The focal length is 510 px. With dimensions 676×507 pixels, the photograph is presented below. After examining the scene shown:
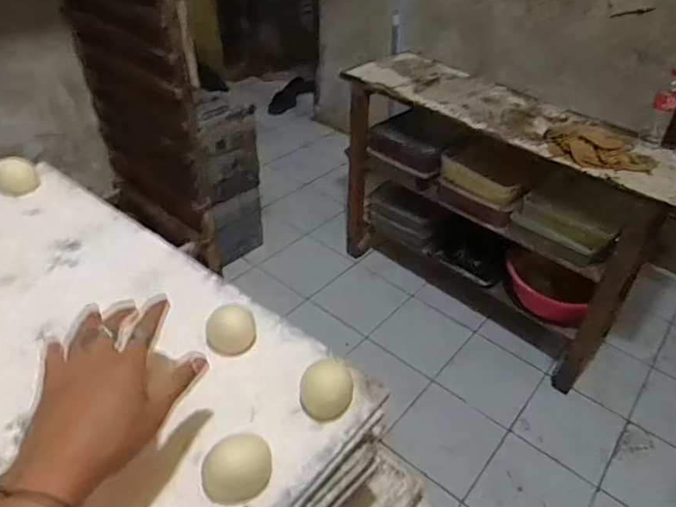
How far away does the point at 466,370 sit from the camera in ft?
5.727

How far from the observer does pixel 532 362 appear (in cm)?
179.5

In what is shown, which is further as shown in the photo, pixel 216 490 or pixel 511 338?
pixel 511 338

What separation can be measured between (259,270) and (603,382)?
4.575 ft

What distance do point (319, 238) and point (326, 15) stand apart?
124.0cm

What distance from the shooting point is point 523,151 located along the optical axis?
1399 mm

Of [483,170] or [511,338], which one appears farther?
[511,338]

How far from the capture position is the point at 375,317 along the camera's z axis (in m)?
2.021

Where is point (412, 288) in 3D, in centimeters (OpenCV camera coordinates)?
(30.3, 14.0, 202.8)

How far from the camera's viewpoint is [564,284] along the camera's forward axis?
1.555 meters

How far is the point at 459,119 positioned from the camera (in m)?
1.525

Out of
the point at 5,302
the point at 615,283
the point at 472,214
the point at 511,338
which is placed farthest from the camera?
the point at 511,338

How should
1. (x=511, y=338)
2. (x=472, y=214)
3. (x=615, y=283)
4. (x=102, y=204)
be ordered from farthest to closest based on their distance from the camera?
(x=511, y=338) → (x=472, y=214) → (x=615, y=283) → (x=102, y=204)

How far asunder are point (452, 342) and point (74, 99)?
1.622m

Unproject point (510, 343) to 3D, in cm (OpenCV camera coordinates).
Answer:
(64.7, 33.7, 185.0)

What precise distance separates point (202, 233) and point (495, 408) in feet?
3.832

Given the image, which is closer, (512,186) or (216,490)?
(216,490)

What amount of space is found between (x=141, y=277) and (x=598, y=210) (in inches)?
47.66

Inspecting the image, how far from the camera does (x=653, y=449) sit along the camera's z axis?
4.861 feet

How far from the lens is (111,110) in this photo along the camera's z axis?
2040 mm

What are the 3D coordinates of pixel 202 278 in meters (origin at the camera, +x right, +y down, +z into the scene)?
(-0.142, 0.027, 0.564)

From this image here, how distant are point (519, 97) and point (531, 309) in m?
0.708

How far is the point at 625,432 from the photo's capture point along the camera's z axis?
153.6cm
